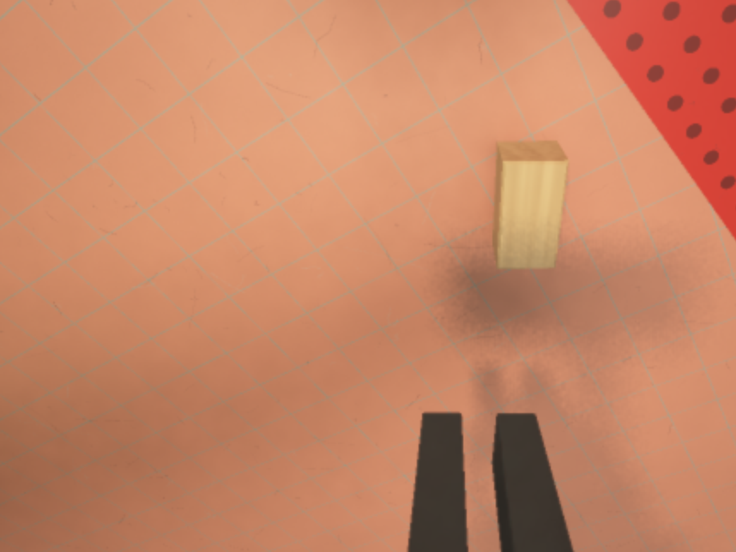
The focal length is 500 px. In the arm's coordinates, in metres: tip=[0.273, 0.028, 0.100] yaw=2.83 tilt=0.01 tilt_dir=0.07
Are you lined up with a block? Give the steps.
Block: pixel (529, 203)
Spot straight below the gripper: (464, 261)
Offset right in the picture ~ 0.018 m
Offset up in the picture ~ 0.034 m
Picture right, in the arm's axes = (cos(yaw), sin(yaw)) = (cos(2.83), sin(2.83)) = (-0.952, 0.307)
Picture up, in the arm's axes = (-sin(yaw), cos(yaw)) = (-0.307, -0.952)
Move = offset right * picture right + offset up * picture up = 0.018 * (-0.952, 0.307) + 0.034 * (-0.307, -0.952) = (-0.028, -0.027) m
New position = tip + move = (0.273, 0.028) + (-0.028, -0.027) = (0.245, 0.001) m
Length of the move = sqrt((-0.028)**2 + (-0.027)**2) = 0.039 m
Lined up (within 0.02 m)? 0.039 >= 0.02, so no
